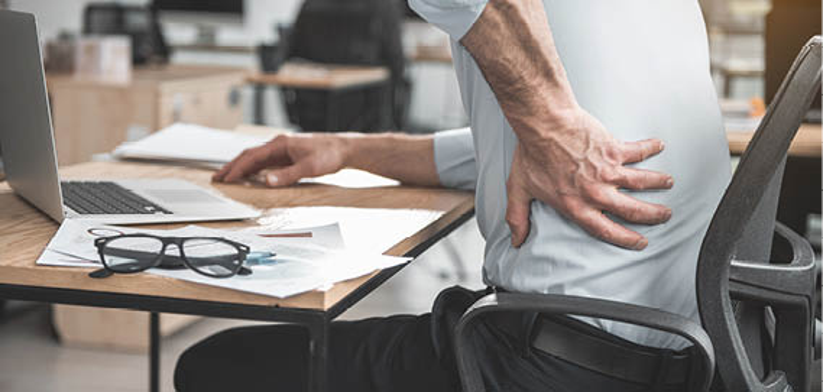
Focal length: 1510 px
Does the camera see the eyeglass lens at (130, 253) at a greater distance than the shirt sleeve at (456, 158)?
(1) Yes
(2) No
2
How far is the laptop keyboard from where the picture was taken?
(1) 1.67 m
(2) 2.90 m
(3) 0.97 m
1
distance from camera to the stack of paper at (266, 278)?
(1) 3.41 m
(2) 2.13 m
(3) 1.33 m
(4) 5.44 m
3
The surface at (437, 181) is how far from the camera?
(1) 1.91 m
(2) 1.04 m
1
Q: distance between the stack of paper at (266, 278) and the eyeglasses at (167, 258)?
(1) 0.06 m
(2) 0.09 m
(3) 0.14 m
2
